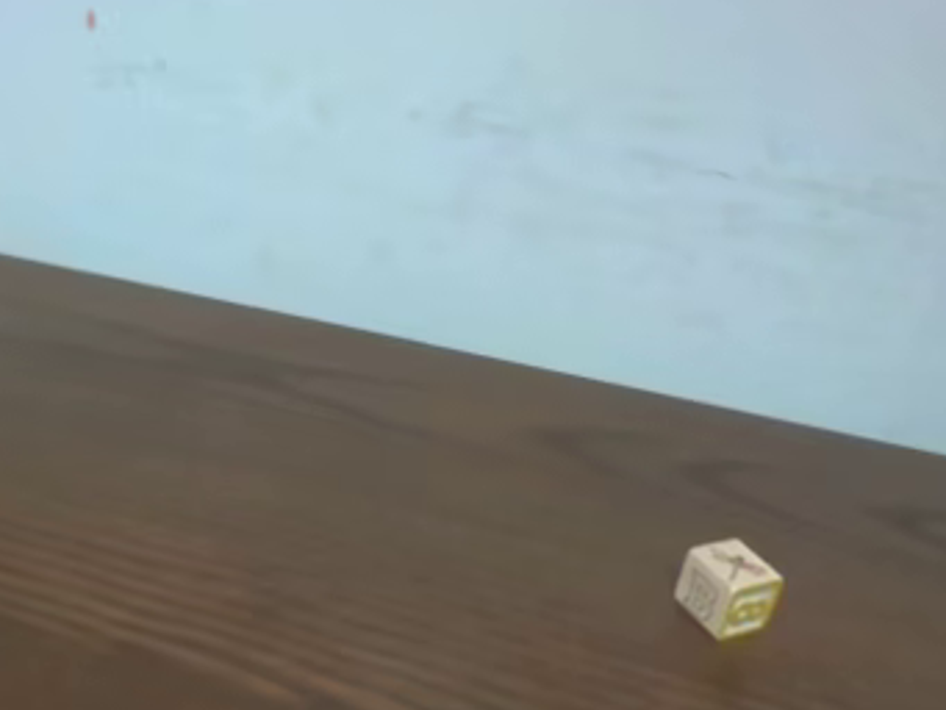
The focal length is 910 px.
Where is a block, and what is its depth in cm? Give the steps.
Location: (725, 589)
Endpoints: (691, 551), (764, 623)
Span in pixels = sqrt((764 - 691)^2 + (623 - 551)^2) = 103 px
Real span: about 4.5 cm
Distance from the camera = focal length * real span / span in pixels = 910 * 4.5 / 103 = 39.8 cm
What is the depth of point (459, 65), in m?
0.571
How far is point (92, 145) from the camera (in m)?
0.651
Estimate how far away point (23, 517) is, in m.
0.404
